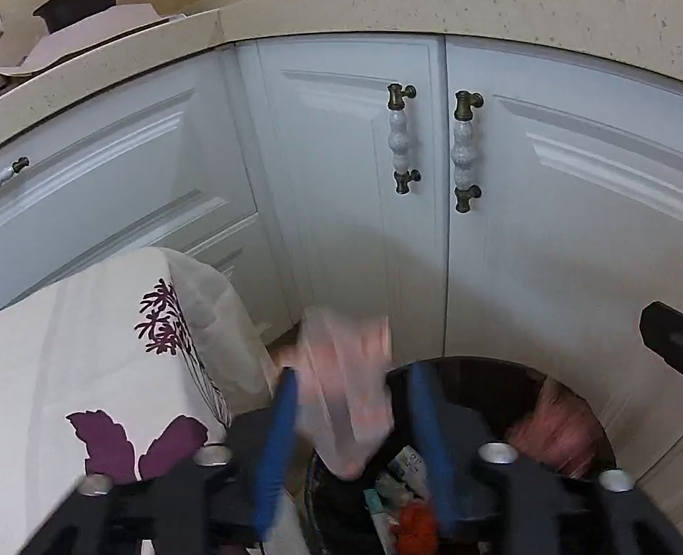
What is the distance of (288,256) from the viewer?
84.7 centimetres

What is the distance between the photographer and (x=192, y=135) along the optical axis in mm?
602

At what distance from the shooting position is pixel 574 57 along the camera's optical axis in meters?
0.226

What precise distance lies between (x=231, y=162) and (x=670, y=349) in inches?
26.97

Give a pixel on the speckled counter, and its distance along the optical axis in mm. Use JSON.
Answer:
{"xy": [480, 0], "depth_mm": 233}

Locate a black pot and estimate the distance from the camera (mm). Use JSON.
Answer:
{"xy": [82, 4], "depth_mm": 537}

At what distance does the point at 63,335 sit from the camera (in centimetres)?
24.5

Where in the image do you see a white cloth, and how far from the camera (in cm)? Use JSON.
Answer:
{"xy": [19, 396], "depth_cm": 20.3}

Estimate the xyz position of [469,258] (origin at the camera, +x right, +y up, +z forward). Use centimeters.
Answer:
(14.4, 2.2, 43.9)

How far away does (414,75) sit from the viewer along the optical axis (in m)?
0.353

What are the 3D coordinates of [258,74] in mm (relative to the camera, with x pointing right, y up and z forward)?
(-130, 316, 564)

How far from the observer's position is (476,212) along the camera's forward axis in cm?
39.6

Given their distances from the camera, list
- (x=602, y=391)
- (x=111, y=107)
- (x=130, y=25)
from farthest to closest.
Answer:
(x=130, y=25)
(x=111, y=107)
(x=602, y=391)

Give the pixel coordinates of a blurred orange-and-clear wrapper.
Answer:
(345, 396)

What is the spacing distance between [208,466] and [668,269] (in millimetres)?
344

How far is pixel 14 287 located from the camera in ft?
1.580

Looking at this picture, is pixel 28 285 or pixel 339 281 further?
pixel 339 281

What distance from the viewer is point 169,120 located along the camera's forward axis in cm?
56.2

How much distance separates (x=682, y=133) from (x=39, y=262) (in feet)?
2.537

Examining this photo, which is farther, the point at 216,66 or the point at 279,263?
the point at 279,263

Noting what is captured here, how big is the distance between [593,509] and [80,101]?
25.53 inches
